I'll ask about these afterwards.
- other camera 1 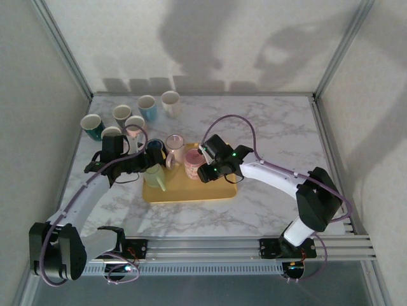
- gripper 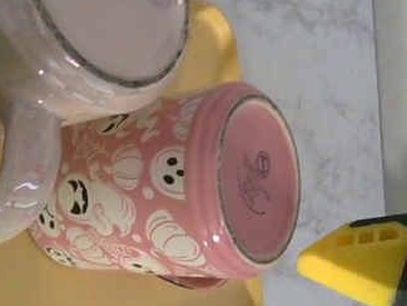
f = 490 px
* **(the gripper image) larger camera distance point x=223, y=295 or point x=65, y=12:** point x=223, y=295
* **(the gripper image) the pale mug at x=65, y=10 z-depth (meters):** 0.14
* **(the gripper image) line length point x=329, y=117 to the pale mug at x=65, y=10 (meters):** 0.49
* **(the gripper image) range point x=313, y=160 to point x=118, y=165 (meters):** 0.38
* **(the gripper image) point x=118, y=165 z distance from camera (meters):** 0.21
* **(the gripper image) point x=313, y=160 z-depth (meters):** 0.55
